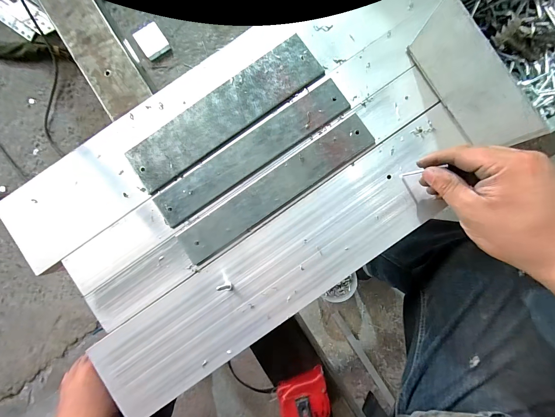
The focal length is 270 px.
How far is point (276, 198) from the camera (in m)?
0.304
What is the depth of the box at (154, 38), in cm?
87.8
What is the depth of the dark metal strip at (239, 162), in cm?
30.9
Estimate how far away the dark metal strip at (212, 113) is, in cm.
31.4
